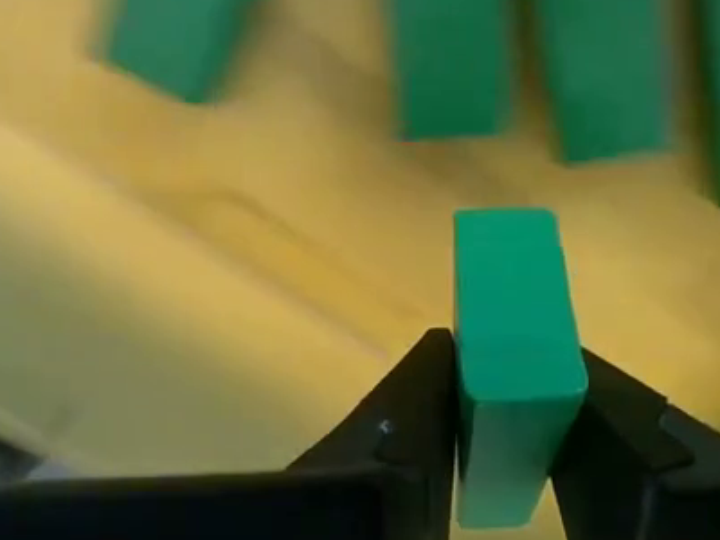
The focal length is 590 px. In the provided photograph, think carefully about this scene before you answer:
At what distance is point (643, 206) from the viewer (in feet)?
0.45

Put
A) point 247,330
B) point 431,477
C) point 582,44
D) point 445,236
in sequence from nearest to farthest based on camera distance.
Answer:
point 431,477
point 582,44
point 445,236
point 247,330

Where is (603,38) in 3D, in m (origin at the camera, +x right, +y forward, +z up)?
(0.049, 0.111, 0.047)

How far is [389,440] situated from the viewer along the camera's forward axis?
6.7 centimetres

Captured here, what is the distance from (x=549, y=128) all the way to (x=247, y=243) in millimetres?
84

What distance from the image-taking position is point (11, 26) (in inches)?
5.95

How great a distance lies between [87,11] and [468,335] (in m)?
0.12

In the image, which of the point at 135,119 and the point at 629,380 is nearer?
the point at 629,380

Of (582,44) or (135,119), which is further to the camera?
(135,119)

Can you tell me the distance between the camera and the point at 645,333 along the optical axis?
0.499 ft

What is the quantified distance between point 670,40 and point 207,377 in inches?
6.06

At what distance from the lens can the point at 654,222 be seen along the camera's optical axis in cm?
13.8

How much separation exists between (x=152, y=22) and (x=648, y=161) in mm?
116

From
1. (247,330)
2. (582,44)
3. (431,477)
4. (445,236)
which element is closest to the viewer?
(431,477)

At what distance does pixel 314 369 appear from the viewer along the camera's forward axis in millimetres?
177

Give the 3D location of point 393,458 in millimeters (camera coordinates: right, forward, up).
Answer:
(4, 63, -20)

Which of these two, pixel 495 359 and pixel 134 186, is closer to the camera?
pixel 495 359

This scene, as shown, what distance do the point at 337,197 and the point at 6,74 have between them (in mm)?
85

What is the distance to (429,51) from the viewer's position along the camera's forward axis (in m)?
0.12

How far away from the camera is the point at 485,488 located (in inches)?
3.53

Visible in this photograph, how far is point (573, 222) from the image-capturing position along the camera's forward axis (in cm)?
14.3

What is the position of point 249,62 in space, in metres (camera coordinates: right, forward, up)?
(-0.025, 0.142, 0.049)

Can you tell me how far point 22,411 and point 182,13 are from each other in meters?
0.14
